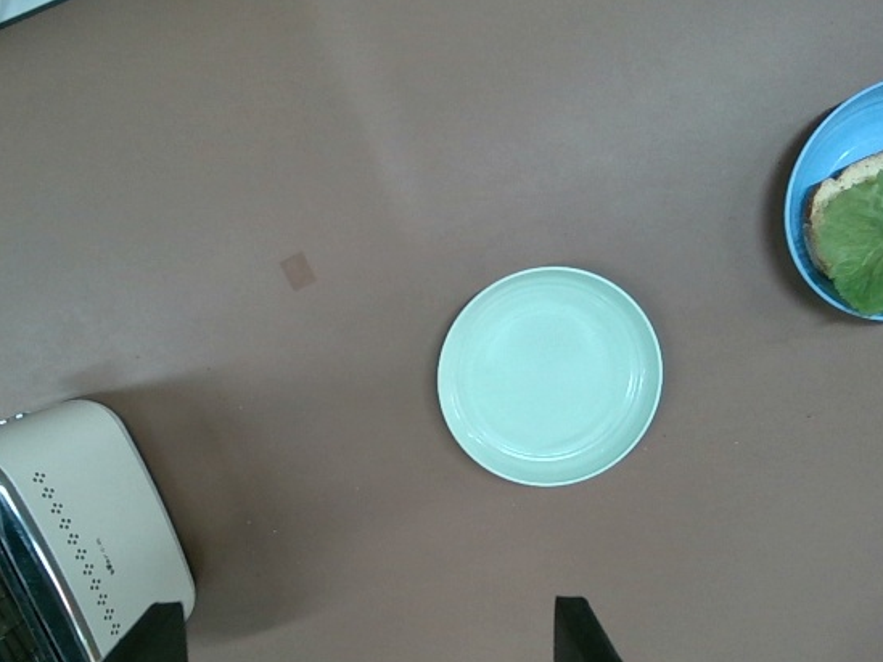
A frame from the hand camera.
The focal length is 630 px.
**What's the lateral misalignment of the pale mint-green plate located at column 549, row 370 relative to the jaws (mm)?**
right by 133 millimeters

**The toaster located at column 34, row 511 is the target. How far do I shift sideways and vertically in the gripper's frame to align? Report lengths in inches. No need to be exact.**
left by 10 inches, down by 2 inches

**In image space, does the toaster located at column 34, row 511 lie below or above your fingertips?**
above

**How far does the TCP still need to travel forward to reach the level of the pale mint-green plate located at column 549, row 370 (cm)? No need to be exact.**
approximately 41 centimeters

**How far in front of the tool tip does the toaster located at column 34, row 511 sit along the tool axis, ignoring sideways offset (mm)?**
approximately 274 millimeters

